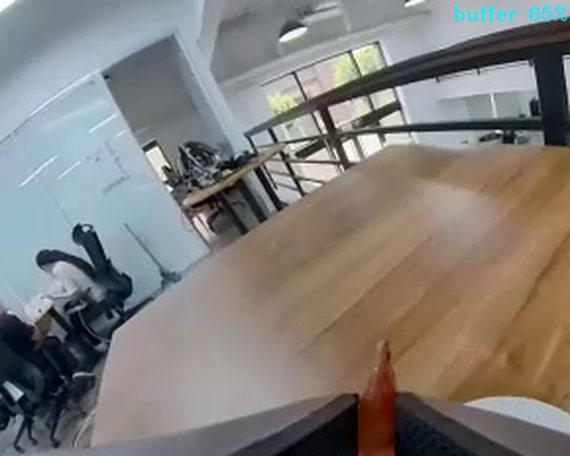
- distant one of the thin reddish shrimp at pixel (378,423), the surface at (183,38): surface at (183,38)
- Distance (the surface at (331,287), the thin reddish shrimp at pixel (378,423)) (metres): 0.34
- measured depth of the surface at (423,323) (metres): 0.27
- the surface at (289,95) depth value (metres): 6.30
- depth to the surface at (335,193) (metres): 0.76
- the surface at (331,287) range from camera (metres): 0.42
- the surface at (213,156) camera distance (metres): 2.48
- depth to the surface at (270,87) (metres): 6.13
